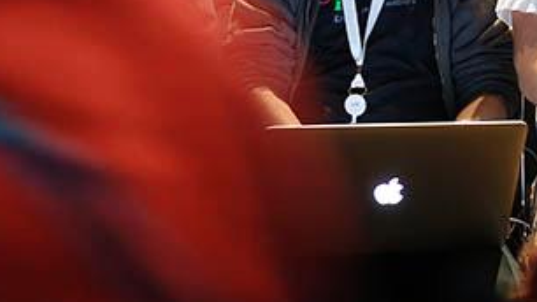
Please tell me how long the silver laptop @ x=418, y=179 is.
about 0.33 metres
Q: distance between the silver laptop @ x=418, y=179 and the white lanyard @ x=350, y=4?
about 0.49 metres
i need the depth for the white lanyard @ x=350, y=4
about 3.45 metres
